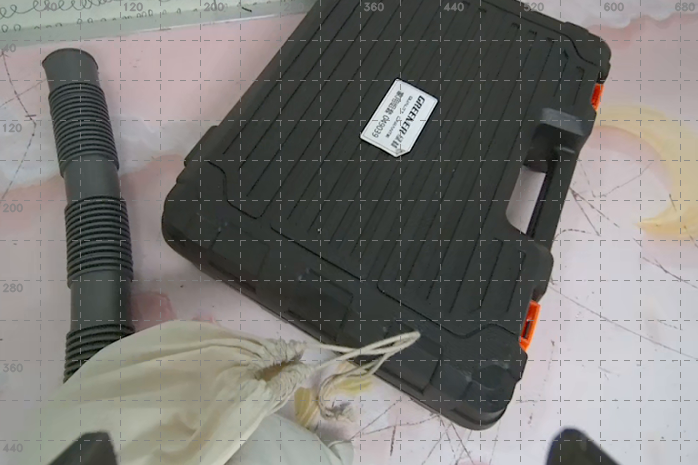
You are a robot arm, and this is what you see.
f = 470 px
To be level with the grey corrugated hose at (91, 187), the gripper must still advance 0.27 m.
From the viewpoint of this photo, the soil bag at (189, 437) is 0.21 m away.
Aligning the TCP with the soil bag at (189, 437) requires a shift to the left.
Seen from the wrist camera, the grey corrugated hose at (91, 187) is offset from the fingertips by 0.19 m to the left.
